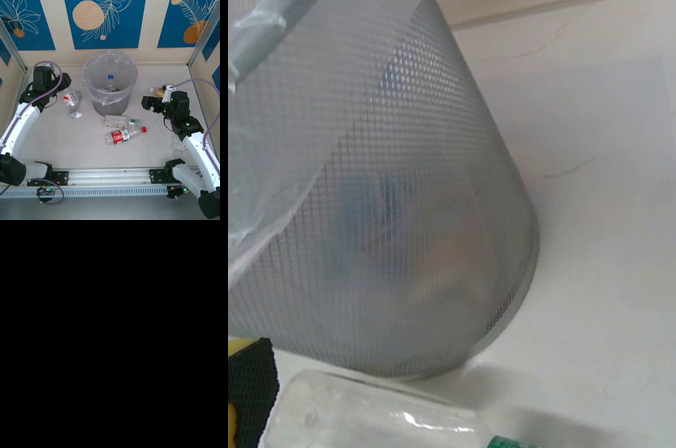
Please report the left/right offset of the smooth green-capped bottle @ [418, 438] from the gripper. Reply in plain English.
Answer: 5.1 centimetres to the left, more or less.
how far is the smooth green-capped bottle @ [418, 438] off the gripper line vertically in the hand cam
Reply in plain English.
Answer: The smooth green-capped bottle @ [418, 438] is 18.6 centimetres down.
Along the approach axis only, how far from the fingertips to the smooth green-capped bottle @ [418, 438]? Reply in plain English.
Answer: I'd say 11.8 centimetres.
